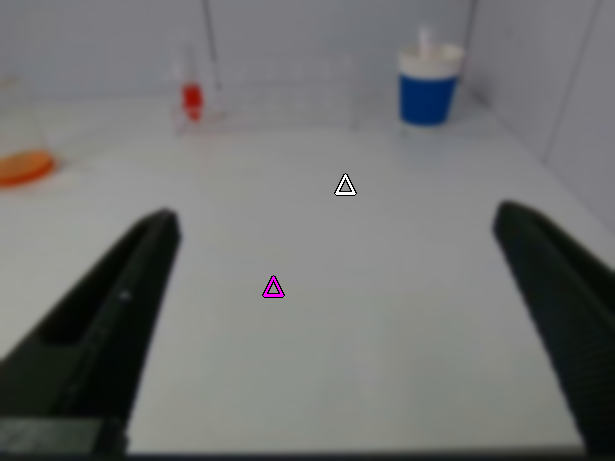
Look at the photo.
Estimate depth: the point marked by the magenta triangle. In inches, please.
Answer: Around 12.6 in.
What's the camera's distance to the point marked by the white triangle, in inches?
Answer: Around 17.3 in.
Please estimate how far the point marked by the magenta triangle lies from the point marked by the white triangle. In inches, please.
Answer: Around 6.4 in.
